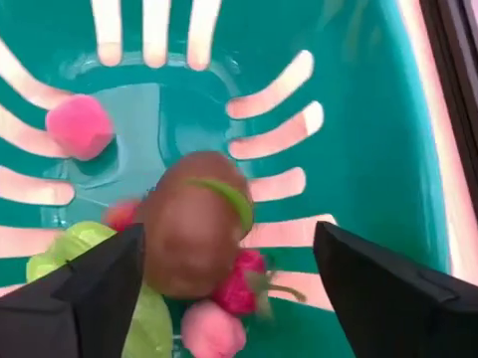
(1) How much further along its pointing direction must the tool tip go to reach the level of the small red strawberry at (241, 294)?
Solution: Around 2.1 cm
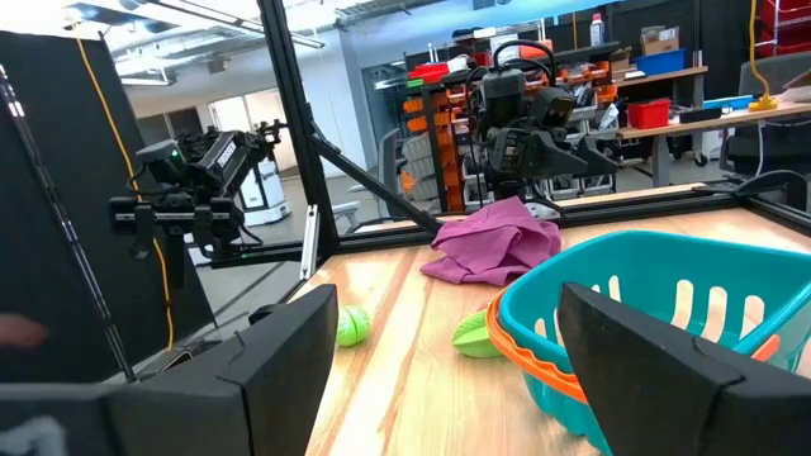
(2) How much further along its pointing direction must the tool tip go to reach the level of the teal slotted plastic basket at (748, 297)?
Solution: Around 20.2 cm
